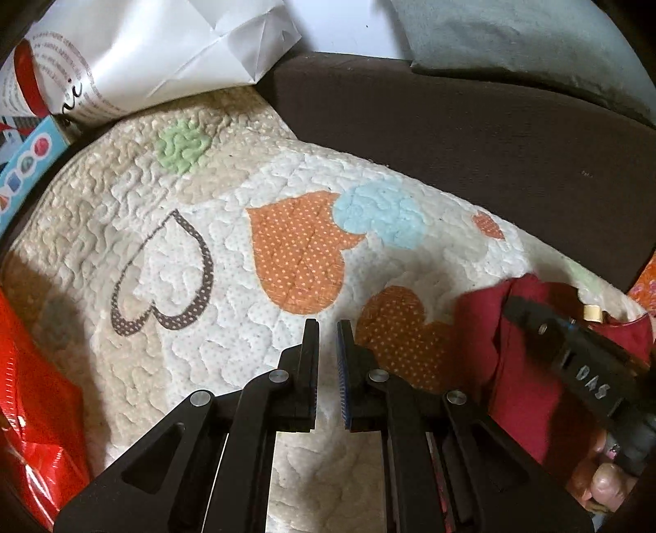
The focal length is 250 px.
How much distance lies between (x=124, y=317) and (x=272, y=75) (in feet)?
1.030

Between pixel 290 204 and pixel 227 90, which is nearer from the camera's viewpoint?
pixel 290 204

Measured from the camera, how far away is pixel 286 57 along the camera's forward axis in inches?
9.87

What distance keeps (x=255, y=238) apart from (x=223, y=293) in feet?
0.172

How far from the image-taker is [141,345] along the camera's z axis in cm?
15.4

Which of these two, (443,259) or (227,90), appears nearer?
(443,259)

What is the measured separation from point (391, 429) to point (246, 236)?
0.180 metres

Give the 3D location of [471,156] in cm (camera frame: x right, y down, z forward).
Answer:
(15.8, -12.1, 22.0)

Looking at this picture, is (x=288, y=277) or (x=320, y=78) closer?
(x=288, y=277)

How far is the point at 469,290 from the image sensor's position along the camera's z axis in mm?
184

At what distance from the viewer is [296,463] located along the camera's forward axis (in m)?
0.128

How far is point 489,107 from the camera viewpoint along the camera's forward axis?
0.572 feet

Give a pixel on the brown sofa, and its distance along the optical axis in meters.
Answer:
[451,135], 0.216 meters

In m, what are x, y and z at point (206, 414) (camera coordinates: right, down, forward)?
(-0.035, 0.044, 0.061)

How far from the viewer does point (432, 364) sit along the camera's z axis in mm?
159

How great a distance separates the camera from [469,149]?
0.707 ft

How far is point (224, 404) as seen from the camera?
7.0 centimetres

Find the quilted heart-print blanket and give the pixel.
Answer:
[230, 328]

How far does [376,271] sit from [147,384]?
199mm
